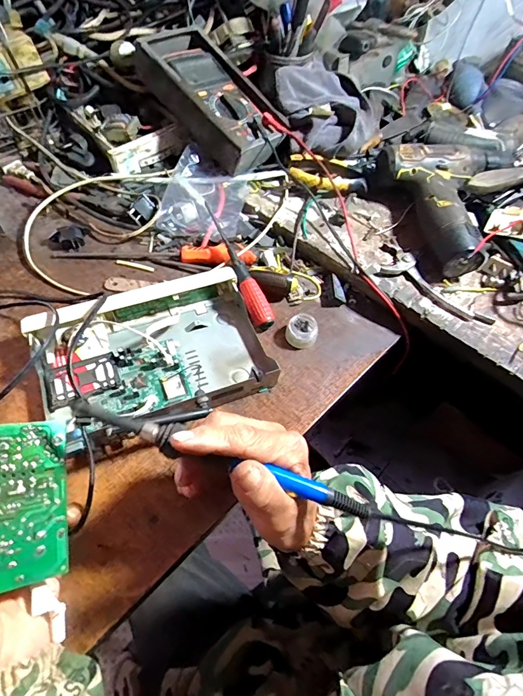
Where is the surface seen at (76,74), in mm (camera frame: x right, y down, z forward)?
(-275, -407, 573)

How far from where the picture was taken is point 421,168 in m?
0.504

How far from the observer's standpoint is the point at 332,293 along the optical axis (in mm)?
458

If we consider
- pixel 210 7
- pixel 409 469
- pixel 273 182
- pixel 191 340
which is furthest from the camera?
pixel 409 469

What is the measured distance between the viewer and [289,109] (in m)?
0.545

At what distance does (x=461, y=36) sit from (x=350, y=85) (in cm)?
37.2

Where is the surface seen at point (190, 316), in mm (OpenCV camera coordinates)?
(-80, -36, 438)

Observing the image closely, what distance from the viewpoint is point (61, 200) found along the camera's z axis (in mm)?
516

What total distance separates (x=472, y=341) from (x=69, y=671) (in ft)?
1.456

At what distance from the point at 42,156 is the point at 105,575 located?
55.1 centimetres

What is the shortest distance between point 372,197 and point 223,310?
0.902 ft

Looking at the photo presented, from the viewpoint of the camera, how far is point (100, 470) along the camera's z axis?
347 millimetres

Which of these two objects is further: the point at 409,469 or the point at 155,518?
the point at 409,469

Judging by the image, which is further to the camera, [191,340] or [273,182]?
[273,182]

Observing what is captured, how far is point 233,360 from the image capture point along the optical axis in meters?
0.416

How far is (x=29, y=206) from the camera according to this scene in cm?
52.4

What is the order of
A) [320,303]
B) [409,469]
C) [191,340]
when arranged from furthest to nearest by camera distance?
[409,469] → [320,303] → [191,340]

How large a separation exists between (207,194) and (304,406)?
326mm

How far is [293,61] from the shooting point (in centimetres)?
62.0

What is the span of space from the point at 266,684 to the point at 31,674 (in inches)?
11.66

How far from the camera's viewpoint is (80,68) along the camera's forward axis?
57.1cm

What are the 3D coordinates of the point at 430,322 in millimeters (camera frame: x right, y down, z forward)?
(189, -28, 431)

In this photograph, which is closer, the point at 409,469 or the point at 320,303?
the point at 320,303
